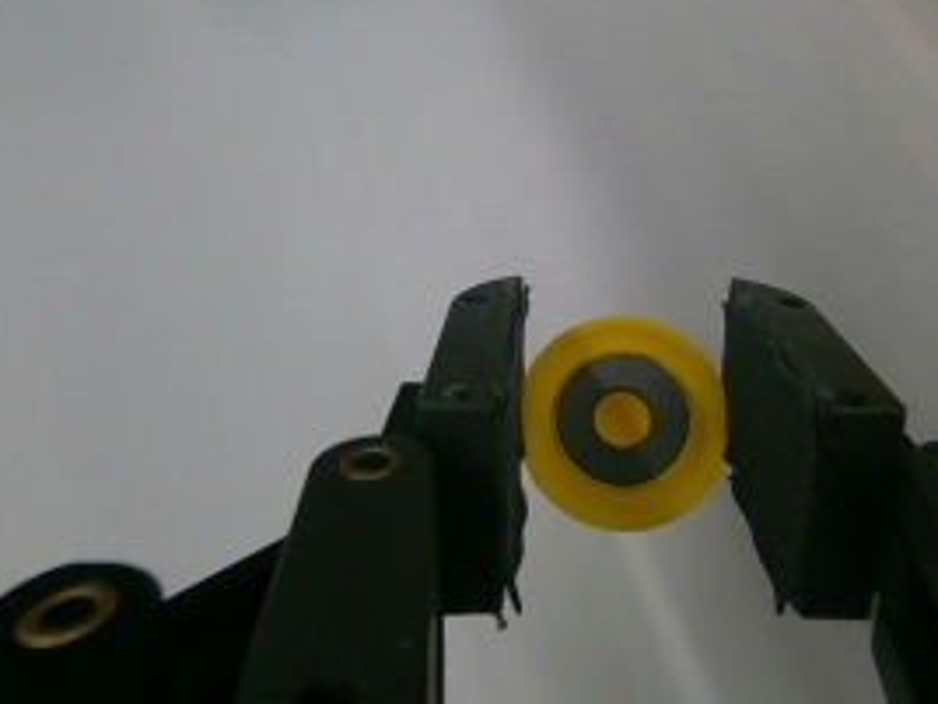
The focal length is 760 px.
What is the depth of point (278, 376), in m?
0.174
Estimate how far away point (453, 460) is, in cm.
7.4
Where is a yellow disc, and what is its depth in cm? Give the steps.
Location: (638, 506)
Edges: (623, 316), (623, 530)
Apparent size = 530 - 316 = 214 px
Real size ~ 2.4 cm
Depth = focal length * real size / apparent size = 760 * 2.4 / 214 = 8.5 cm
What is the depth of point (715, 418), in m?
0.087
